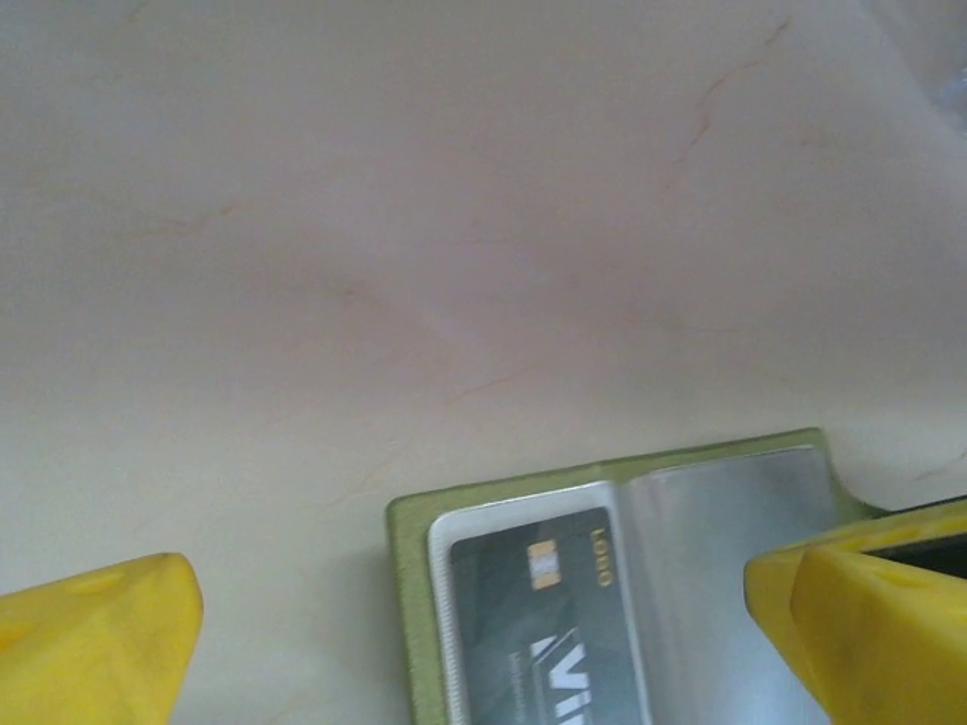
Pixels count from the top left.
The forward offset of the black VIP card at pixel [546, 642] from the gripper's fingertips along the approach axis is 0.041 m.
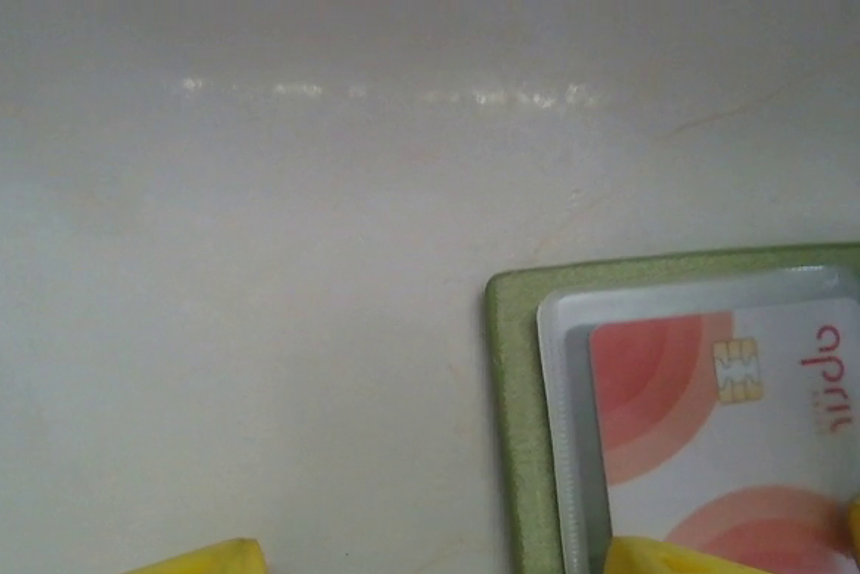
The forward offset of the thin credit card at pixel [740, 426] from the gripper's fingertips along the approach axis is 0.016 m.
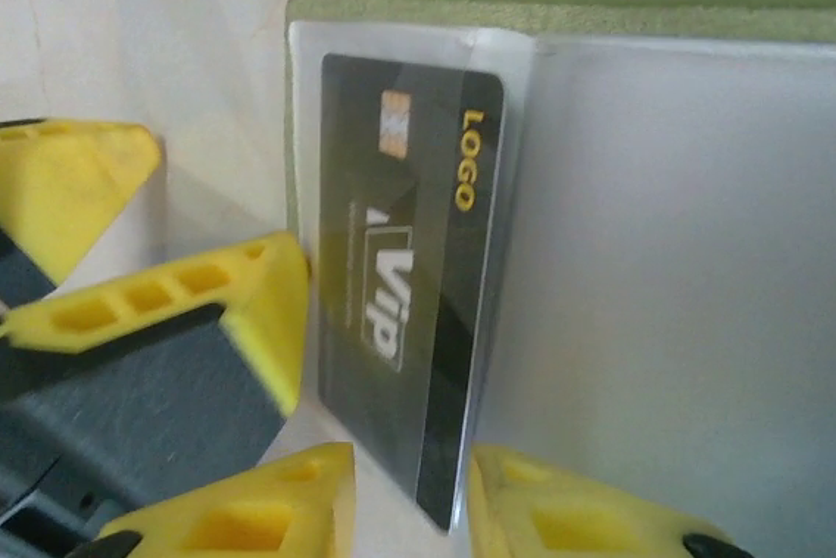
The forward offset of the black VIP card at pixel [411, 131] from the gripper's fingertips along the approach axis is 0.044 m.
